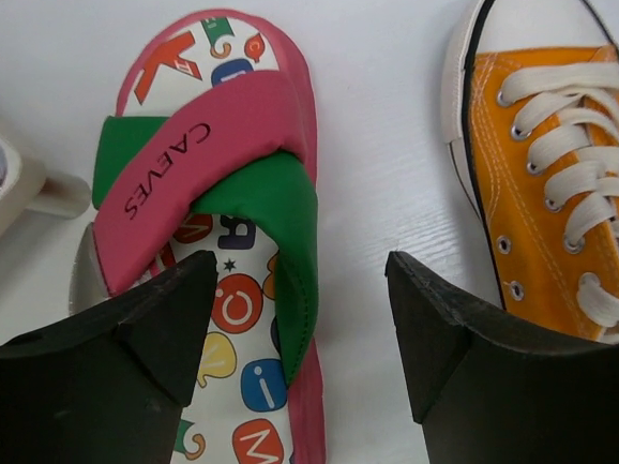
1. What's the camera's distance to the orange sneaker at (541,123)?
~16.7 centimeters
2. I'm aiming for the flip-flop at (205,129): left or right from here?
left
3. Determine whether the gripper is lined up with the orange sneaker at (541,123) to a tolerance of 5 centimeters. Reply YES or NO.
NO
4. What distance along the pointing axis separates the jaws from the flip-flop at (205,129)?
~3.9 centimeters
